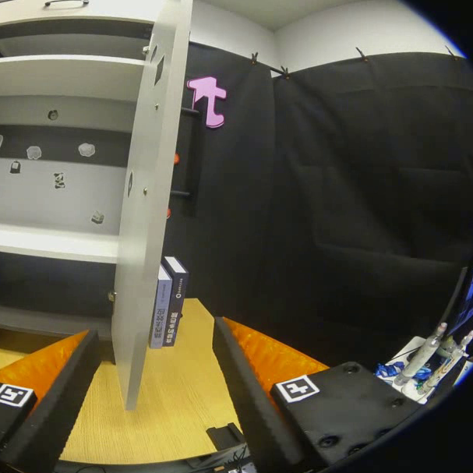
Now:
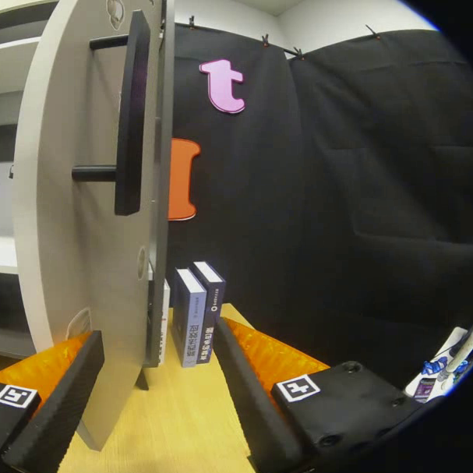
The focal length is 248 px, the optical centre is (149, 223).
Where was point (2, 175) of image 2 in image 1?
[4, 170]
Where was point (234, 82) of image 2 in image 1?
[218, 99]
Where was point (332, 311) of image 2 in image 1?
[291, 311]
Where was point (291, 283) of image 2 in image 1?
[254, 284]
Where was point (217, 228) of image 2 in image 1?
[188, 230]
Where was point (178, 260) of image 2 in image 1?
hidden
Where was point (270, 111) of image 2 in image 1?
[247, 127]
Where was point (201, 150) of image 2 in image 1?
[180, 159]
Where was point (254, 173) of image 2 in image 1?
[226, 183]
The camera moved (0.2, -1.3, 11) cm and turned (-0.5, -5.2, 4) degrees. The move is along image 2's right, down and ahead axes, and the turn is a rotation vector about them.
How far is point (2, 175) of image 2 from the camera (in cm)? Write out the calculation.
Match in image 1: (4, 170)
Lens distortion: too large to triangulate
Depth ≈ 59.5 cm
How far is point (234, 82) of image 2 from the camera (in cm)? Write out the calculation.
Match in image 1: (218, 99)
Lens distortion: too large to triangulate
Depth ≈ 85.6 cm
